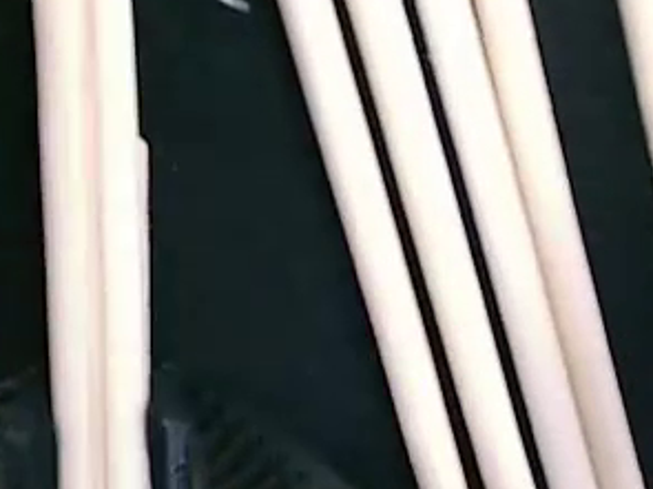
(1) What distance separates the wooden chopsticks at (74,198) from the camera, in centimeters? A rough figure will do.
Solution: ~11 centimeters
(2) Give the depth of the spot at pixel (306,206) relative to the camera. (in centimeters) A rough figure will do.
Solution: ~12 centimeters
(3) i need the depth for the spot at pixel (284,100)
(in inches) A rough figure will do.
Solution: ~5 inches
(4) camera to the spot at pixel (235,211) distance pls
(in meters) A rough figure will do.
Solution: ~0.12 meters
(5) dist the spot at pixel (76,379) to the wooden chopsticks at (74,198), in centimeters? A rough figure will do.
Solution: ~2 centimeters
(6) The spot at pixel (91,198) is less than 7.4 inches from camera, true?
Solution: yes
